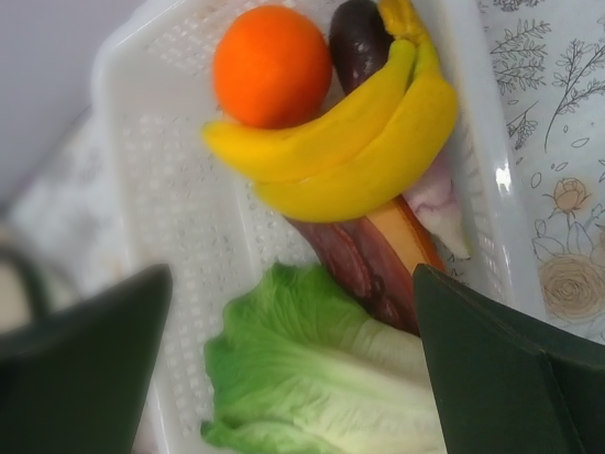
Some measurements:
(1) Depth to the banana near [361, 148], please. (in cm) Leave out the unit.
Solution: 21
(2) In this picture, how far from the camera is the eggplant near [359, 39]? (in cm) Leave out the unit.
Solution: 25
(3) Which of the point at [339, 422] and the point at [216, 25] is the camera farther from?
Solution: point at [216, 25]
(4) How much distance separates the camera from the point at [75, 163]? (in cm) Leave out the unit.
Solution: 52
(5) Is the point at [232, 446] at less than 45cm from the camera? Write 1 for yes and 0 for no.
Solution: 1
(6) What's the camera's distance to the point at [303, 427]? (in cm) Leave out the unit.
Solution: 25
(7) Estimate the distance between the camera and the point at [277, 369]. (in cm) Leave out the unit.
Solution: 26
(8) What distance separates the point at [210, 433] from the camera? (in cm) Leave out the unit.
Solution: 27
